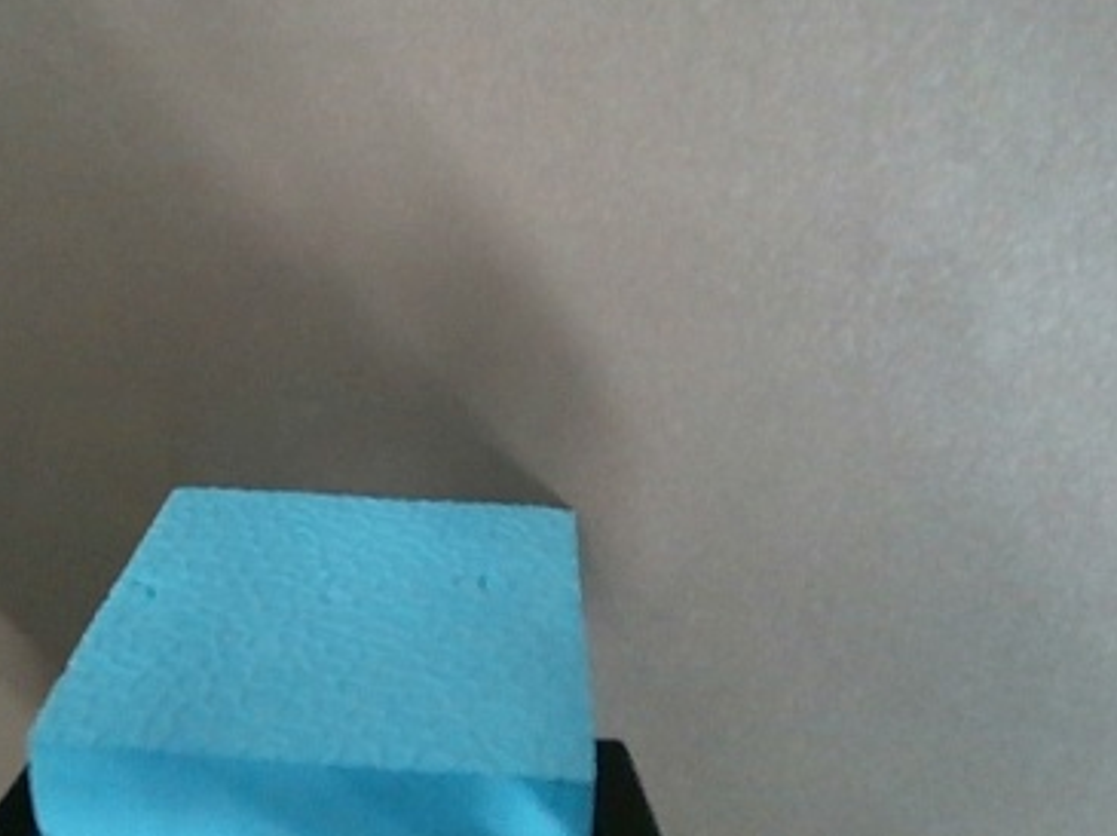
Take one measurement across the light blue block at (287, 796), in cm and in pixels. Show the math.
Physical size ≈ 5.7 cm
Opposite edges: (35, 796), (589, 796)
Size in pixels = 589 - 35 = 554 px
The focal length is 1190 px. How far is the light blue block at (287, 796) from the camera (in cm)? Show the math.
Depth = focal length * physical size / size in pixels = 1190 * 5.7 / 554 = 12.2 cm
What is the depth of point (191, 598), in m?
0.145
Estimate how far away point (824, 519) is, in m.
0.166
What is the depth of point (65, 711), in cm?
12.5
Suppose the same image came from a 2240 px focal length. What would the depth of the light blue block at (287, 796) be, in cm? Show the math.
Depth = focal length * physical size / size in pixels = 2240 * 5.7 / 554 = 23.0 cm
